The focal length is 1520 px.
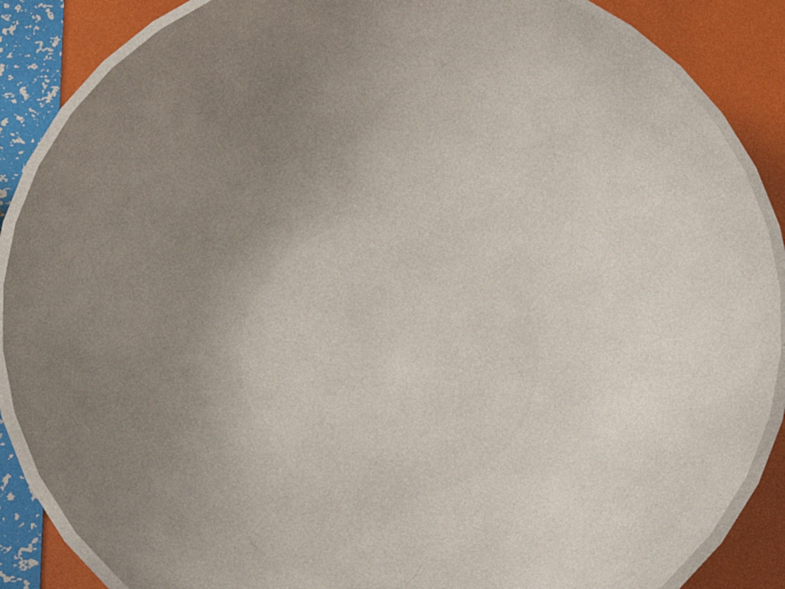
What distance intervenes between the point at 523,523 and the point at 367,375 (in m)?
0.057

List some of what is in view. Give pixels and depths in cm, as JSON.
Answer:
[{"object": "bowl", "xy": [392, 303], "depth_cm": 40.8}]

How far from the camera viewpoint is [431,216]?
417 mm

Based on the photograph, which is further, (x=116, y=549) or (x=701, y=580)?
(x=701, y=580)

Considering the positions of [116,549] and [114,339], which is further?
[114,339]

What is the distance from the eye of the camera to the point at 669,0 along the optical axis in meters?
0.450

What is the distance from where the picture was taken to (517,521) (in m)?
0.382

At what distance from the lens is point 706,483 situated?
0.357 metres

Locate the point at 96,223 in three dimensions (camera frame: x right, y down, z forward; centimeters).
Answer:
(-7.6, -1.8, 38.9)

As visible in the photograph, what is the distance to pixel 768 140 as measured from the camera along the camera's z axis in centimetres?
43.3

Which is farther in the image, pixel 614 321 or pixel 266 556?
pixel 614 321

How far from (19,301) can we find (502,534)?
0.431 ft

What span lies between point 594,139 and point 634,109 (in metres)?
0.015

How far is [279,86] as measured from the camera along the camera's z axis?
410 millimetres

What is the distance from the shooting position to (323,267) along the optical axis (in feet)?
1.349

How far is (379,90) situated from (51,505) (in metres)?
0.147

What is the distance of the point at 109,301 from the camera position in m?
0.389

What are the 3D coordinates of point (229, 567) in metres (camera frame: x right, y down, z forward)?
(-0.039, 0.065, 0.364)
